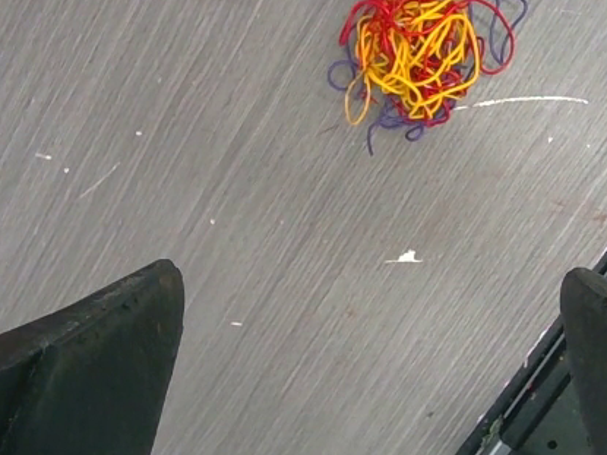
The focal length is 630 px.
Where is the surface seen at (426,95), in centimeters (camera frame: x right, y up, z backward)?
(6.6, 7.1, -33.3)

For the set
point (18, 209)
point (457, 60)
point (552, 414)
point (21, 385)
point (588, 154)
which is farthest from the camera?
point (18, 209)

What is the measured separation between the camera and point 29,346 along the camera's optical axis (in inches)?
3.87

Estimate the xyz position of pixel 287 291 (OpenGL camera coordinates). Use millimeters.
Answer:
(-9, -41, -418)

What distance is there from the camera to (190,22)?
39.6 cm

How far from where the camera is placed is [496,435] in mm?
409

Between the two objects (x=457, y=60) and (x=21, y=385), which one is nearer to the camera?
(x=21, y=385)

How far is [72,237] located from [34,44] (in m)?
0.126

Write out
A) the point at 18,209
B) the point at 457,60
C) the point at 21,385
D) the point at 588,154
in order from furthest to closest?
1. the point at 18,209
2. the point at 588,154
3. the point at 457,60
4. the point at 21,385

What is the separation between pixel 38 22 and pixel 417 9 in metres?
0.247

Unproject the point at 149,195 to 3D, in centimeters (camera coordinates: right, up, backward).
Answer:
(-9.8, 2.1, -42.4)

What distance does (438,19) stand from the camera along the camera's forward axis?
0.313 meters

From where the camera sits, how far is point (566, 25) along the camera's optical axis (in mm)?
351

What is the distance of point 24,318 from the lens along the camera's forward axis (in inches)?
18.09

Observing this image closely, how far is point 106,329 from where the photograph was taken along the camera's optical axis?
0.113 metres

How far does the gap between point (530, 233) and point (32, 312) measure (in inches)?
13.24

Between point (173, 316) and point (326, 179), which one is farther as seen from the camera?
point (326, 179)

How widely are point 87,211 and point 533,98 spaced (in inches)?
11.61

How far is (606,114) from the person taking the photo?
0.357 metres

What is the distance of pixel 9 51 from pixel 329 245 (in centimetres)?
24.0

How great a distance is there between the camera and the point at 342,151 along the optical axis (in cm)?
39.3

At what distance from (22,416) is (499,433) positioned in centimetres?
37.6

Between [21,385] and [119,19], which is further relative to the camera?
[119,19]
